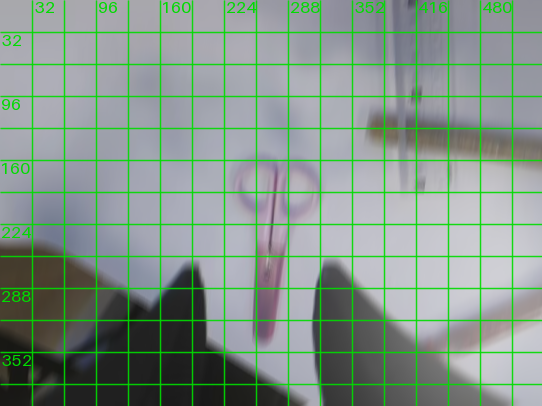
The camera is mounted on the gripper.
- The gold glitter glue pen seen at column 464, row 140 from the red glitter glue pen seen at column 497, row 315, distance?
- My estimate is 0.105 meters.
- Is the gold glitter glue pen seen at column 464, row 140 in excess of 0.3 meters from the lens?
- nope
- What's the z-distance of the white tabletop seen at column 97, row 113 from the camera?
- I'd estimate 0.306 meters.
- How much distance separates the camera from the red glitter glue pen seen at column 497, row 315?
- Depth: 0.278 meters.
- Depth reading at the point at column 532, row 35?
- It's 0.245 meters away.
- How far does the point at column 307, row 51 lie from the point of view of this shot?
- 0.270 meters from the camera.
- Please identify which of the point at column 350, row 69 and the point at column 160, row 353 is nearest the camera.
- The point at column 160, row 353 is closest.
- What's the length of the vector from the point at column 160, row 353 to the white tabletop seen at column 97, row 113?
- Somewhere around 0.260 meters.
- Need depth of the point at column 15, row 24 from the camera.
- It's 0.302 meters away.
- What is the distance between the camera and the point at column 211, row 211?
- The camera is 0.307 meters from the point at column 211, row 211.
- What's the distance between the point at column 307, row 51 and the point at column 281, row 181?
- Close to 0.078 meters.
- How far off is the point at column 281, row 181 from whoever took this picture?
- I'd say 0.289 meters.
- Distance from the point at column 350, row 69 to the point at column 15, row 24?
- Somewhere around 0.221 meters.
